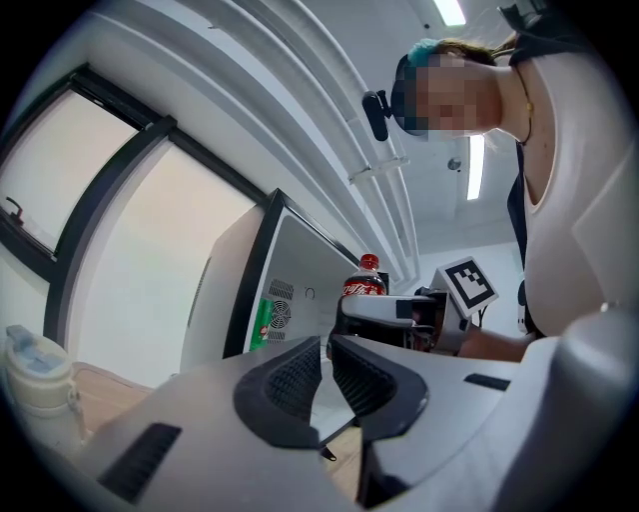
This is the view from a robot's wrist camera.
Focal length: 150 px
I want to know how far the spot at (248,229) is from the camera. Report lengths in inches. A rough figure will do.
9 in
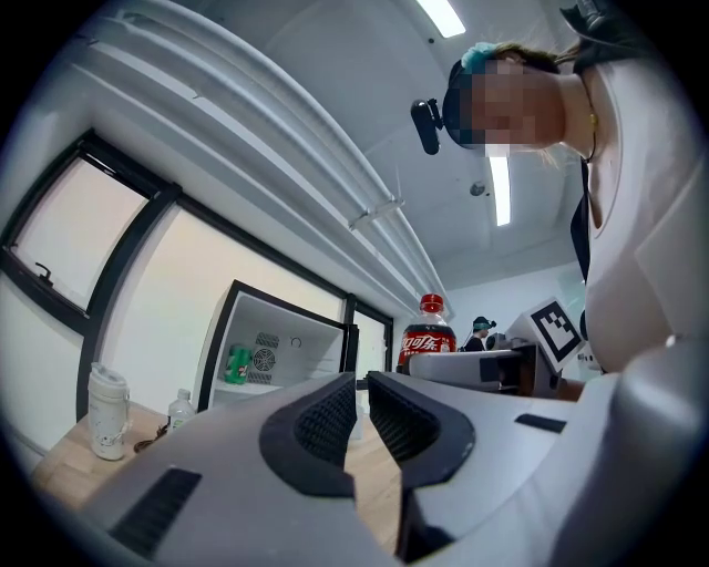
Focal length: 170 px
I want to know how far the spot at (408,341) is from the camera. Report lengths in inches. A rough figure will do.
7 in
